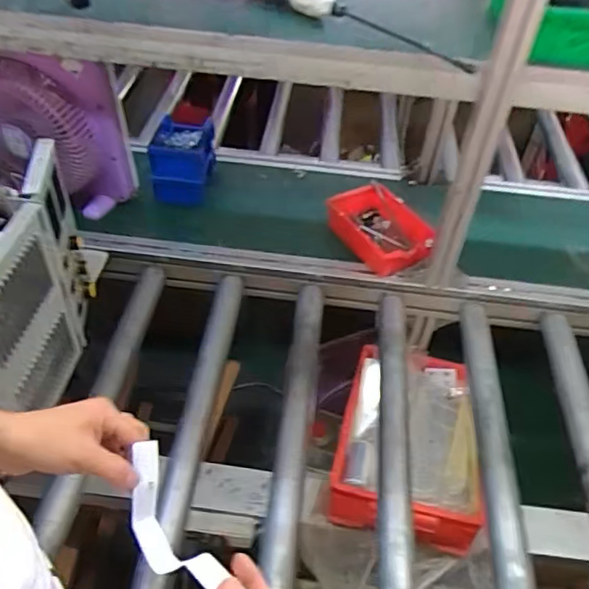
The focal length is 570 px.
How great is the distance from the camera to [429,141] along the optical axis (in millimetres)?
1259

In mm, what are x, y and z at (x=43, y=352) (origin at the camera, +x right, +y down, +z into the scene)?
(-397, 92, 903)

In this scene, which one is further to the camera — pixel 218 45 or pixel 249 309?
pixel 249 309

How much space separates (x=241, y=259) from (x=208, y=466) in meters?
0.386

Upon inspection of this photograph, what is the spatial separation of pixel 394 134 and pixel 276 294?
39.60 inches

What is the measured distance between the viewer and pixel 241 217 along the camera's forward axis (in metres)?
1.198

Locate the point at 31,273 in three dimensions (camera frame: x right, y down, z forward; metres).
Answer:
(-0.364, -0.030, 0.792)

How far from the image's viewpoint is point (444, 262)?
1.044 m

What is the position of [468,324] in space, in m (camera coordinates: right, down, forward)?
(0.303, 0.053, 0.999)

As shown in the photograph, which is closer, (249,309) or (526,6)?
(526,6)

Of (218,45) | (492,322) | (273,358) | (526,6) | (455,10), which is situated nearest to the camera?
(526,6)

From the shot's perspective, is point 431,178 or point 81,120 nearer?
point 81,120

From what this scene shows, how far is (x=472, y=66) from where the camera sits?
754 mm

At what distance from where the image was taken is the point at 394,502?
0.771m

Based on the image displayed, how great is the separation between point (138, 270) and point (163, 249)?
73 mm

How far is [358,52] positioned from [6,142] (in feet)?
2.197

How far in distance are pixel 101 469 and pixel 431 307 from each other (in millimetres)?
769

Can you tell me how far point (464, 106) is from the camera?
1.268m

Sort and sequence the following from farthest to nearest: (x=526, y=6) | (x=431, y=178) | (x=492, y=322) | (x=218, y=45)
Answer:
(x=431, y=178) → (x=492, y=322) → (x=218, y=45) → (x=526, y=6)

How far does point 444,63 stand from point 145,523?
69.7 cm

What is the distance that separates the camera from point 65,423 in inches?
18.34

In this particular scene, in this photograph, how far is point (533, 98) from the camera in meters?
0.843

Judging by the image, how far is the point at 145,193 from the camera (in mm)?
1196
